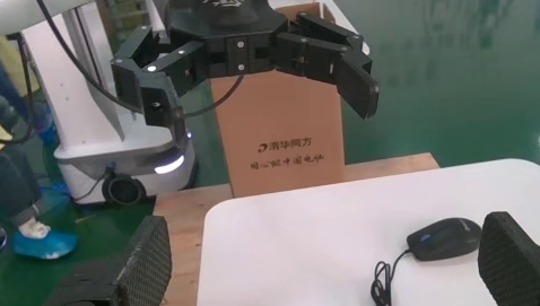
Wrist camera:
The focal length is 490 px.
What's the range from the camera to point (417, 279) in cm?
Answer: 63.7 cm
depth of point (384, 274)
Answer in cm.
Answer: 64.4 cm
In this image, is the mouse over 40 cm away from the camera? Return a boolean.
Answer: True
